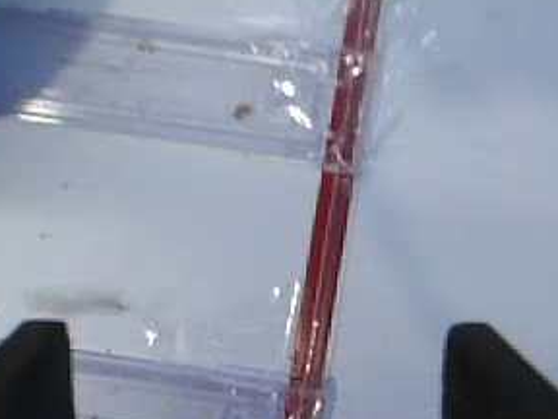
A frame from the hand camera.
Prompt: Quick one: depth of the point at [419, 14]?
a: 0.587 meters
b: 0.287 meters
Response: b: 0.287 meters

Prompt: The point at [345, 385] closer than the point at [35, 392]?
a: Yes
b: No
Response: b: No

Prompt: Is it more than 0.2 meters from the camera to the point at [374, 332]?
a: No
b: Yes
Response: b: Yes

